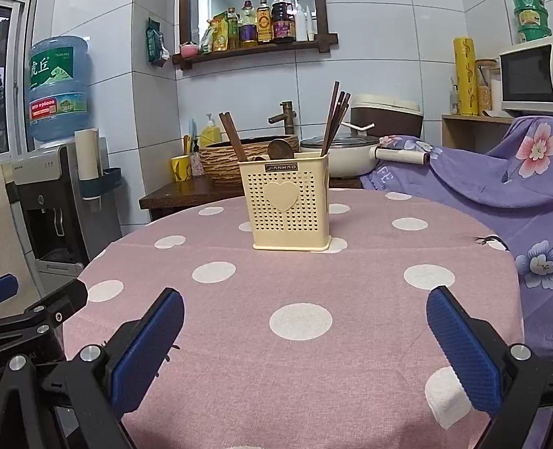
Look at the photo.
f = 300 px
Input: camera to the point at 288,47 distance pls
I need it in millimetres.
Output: about 1163 millimetres
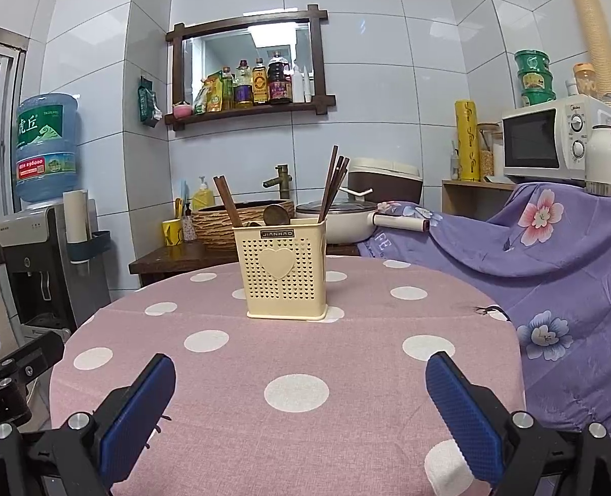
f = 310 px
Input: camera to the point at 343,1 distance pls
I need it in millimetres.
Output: about 1173 millimetres
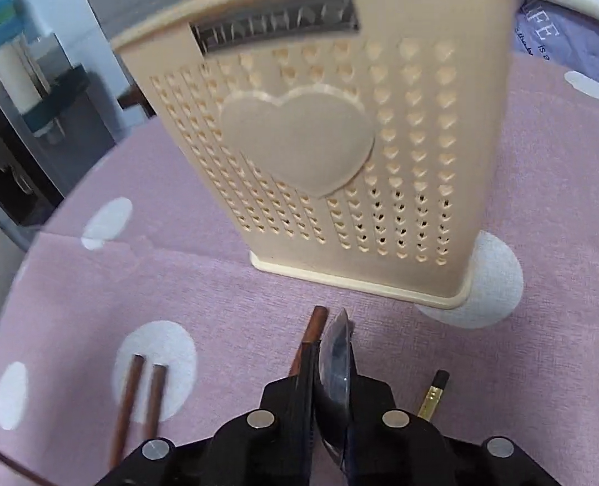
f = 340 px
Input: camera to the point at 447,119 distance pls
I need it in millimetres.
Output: about 84 millimetres
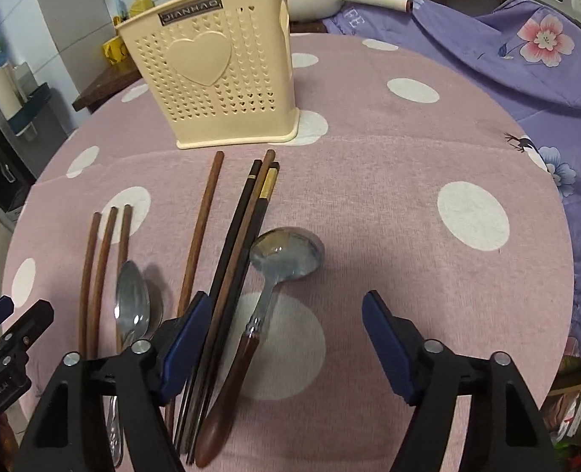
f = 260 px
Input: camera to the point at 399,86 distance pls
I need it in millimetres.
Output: about 282 millimetres
